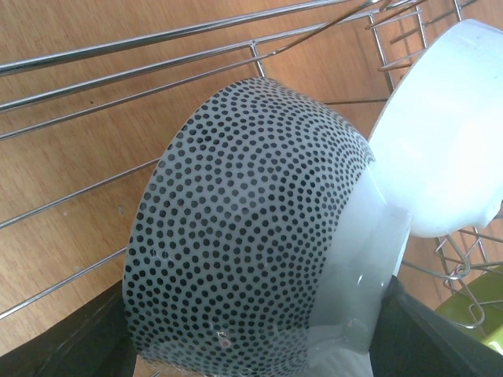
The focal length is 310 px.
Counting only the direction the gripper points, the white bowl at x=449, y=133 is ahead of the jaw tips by 4.4 cm.
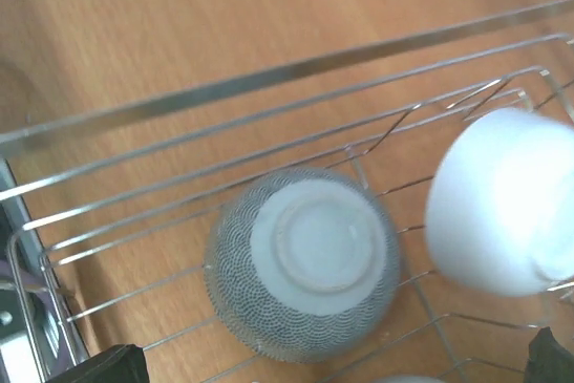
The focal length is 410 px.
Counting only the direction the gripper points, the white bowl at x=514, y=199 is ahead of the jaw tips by 11.1 cm.
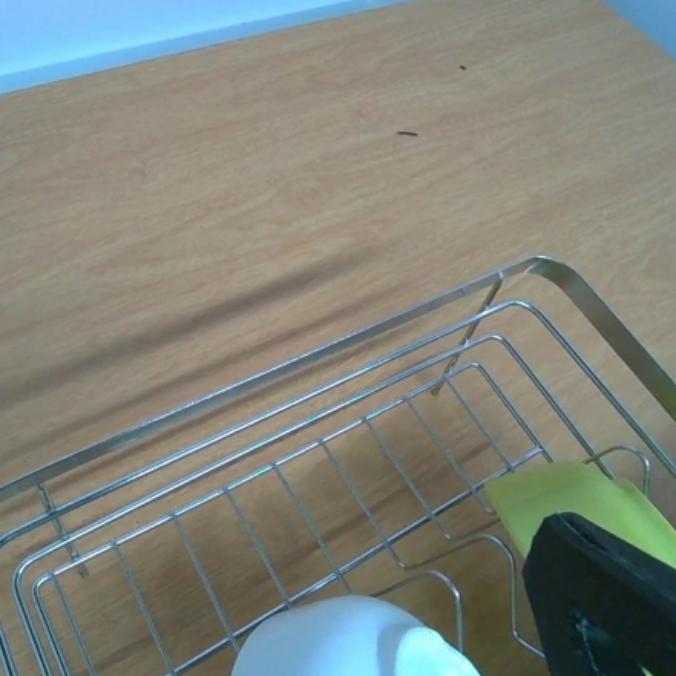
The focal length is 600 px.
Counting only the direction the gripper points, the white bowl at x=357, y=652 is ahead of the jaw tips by 6.0 cm.
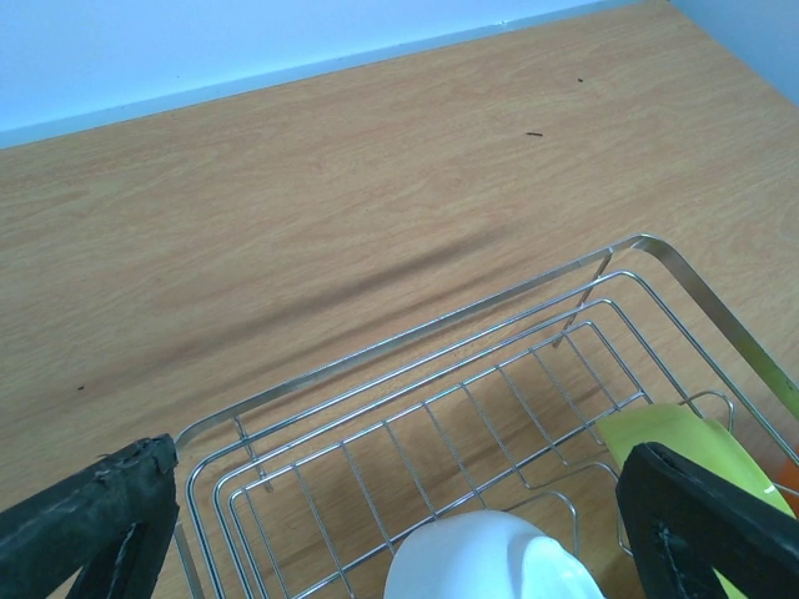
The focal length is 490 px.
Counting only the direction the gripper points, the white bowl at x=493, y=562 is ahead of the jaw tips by 5.7 cm.
